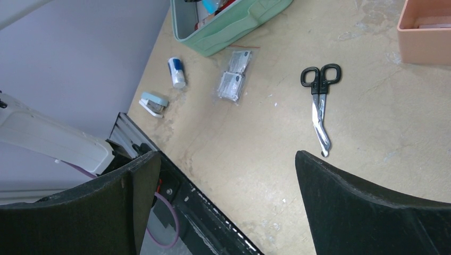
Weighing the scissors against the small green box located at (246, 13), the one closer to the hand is the scissors.
